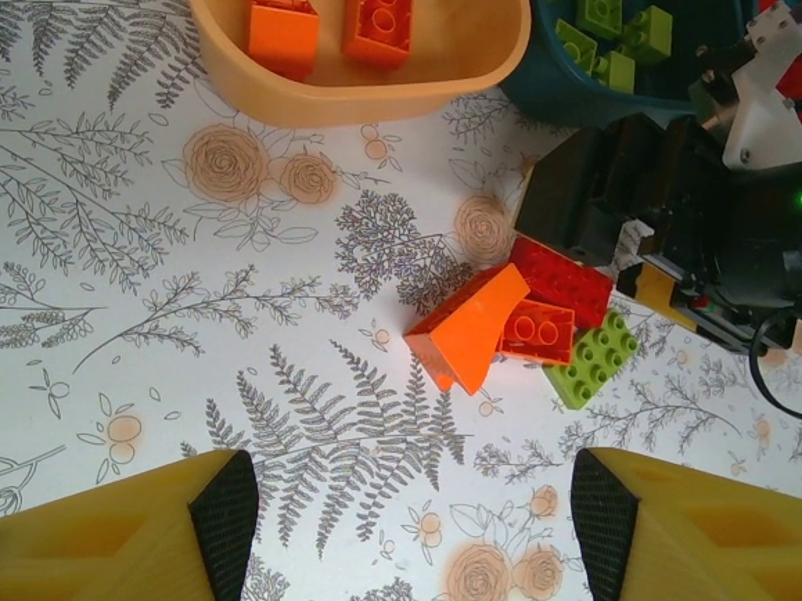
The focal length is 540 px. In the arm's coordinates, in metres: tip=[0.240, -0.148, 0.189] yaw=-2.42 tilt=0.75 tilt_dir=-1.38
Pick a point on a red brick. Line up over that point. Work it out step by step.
Red brick: at (561, 280)
Going straight down, the gripper lands at: (251, 414)
Offset right in the image ≈ 0.167 m
Offset up in the image ≈ 0.069 m
Image right, in the arm's axes = (cos(yaw), sin(yaw)) = (cos(-2.42), sin(-2.42)) = (-0.751, -0.661)
Image up, in the arm's axes = (-sin(yaw), cos(yaw)) = (0.661, -0.751)
Move = offset right × image right + offset up × image up = 0.167 × (-0.751, -0.661) + 0.069 × (0.661, -0.751) = (-0.080, -0.162) m
Target = tip + move = (0.240, -0.148) + (-0.080, -0.162) = (0.160, -0.310) m
Distance to move = √((-0.080)² + (-0.162)²) = 0.181 m
Already lined up (within 0.02 m)? 0.181 ≥ 0.02, so no
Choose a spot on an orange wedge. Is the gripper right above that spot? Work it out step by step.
Orange wedge: at (468, 327)
Going straight down, the gripper lands at: (251, 414)
Offset right in the image ≈ 0.099 m
Offset up in the image ≈ 0.040 m
Image right, in the arm's axes = (cos(yaw), sin(yaw)) = (cos(-2.42), sin(-2.42)) = (-0.751, -0.661)
Image up, in the arm's axes = (-sin(yaw), cos(yaw)) = (0.661, -0.751)
Move = offset right × image right + offset up × image up = 0.099 × (-0.751, -0.661) + 0.040 × (0.661, -0.751) = (-0.048, -0.095) m
Target = tip + move = (0.240, -0.148) + (-0.048, -0.095) = (0.192, -0.243) m
Distance to move = √((-0.048)² + (-0.095)²) = 0.106 m
Lined up (within 0.02 m)? 0.106 ≥ 0.02, so no
